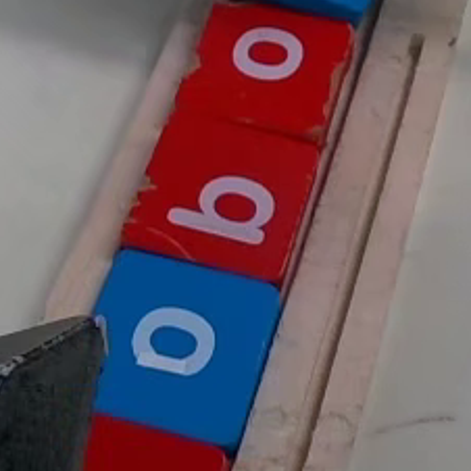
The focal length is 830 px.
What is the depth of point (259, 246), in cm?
15.2
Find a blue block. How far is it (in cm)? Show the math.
Position in the image: (190, 330)
Edge pixels: (151, 426), (201, 267)
Apparent size = sqrt((201 - 151)**2 + (426 - 267)**2) = 167 px
True size ~ 3.0 cm
Depth = focal length * true size / apparent size = 830 * 3.0 / 167 = 14.9 cm
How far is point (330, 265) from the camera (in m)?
0.154
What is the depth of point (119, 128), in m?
0.168
